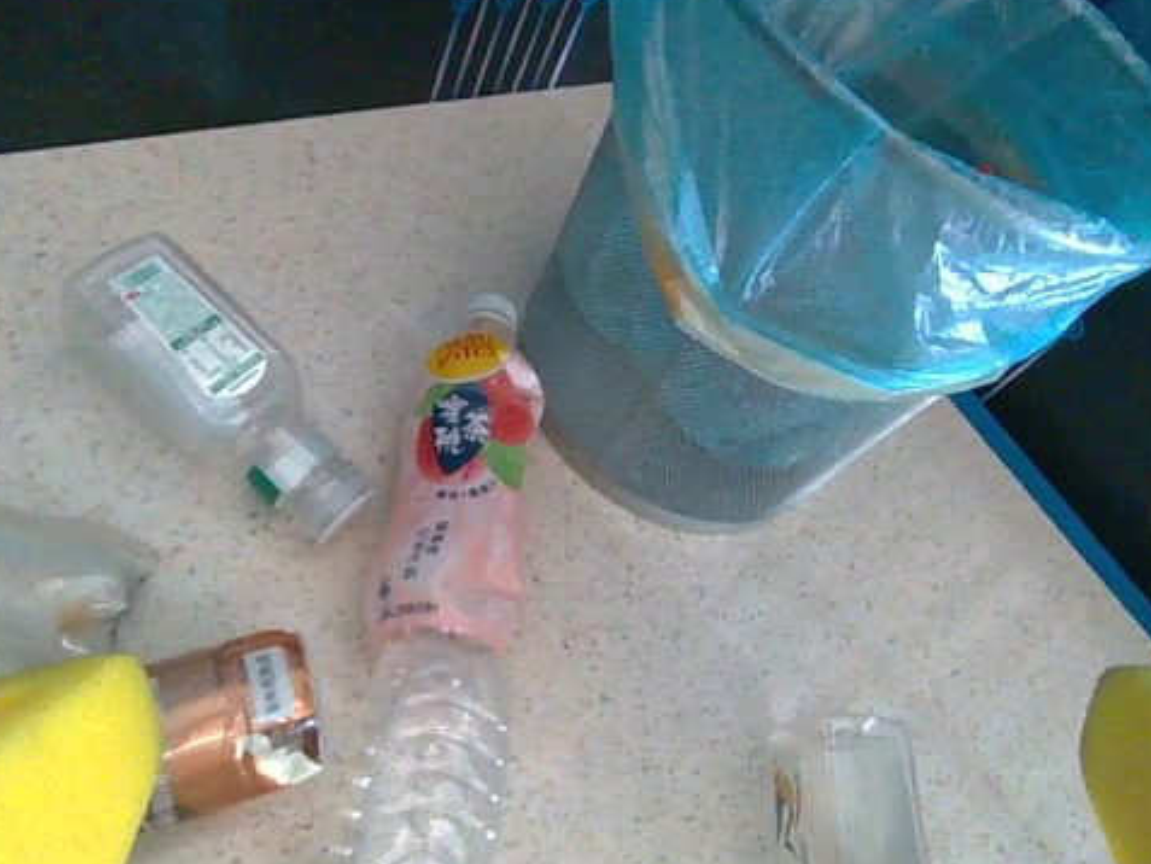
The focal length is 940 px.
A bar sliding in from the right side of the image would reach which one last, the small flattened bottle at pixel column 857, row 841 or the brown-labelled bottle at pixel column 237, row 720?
The brown-labelled bottle.
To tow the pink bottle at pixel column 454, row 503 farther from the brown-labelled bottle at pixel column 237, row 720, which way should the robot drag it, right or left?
Right.
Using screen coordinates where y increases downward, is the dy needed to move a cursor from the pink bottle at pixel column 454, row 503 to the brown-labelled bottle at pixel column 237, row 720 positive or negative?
Positive.
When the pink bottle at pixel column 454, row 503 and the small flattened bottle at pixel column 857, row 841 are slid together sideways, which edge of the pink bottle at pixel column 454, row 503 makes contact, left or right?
Right.
